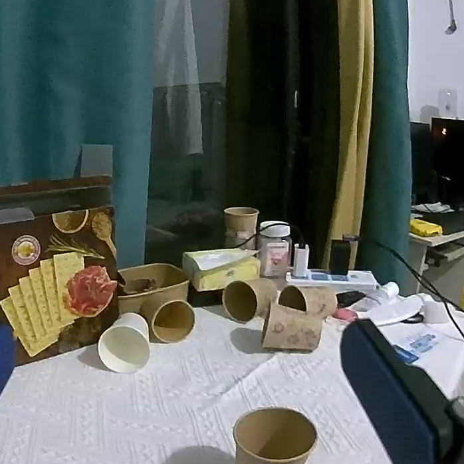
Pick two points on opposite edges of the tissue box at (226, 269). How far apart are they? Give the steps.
Actual span: about 13.5 cm
Edges: (186, 273), (259, 266)
Apparent span = sqrt((259 - 186)^2 + (273 - 266)^2) = 73 px
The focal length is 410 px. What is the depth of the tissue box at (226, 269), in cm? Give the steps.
Depth = focal length * actual span / apparent span = 410 * 13.5 / 73 = 75.8 cm
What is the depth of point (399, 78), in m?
1.107
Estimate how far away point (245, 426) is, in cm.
32.5
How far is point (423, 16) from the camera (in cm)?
183.0
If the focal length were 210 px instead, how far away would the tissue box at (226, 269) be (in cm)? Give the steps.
Depth = focal length * actual span / apparent span = 210 * 13.5 / 73 = 38.8 cm
